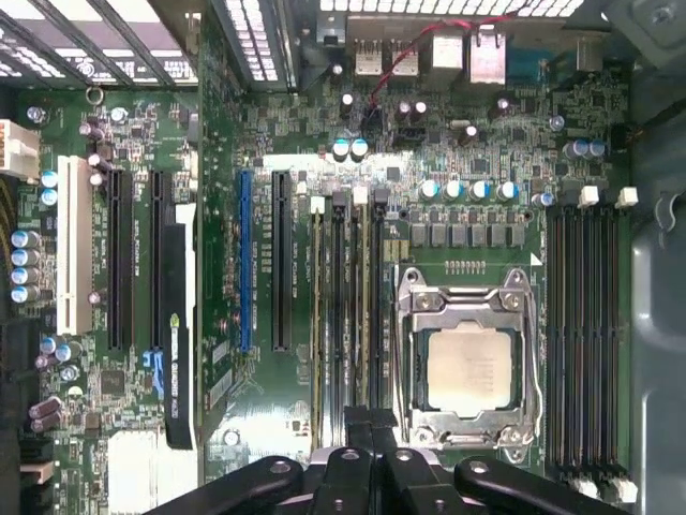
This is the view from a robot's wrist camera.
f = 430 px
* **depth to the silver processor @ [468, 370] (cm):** 21.6
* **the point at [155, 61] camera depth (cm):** 18.9
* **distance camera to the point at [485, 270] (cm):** 22.3
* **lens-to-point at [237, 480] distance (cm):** 9.9
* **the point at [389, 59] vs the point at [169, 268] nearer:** point at [169, 268]
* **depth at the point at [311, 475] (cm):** 10.8
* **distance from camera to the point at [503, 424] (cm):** 21.7
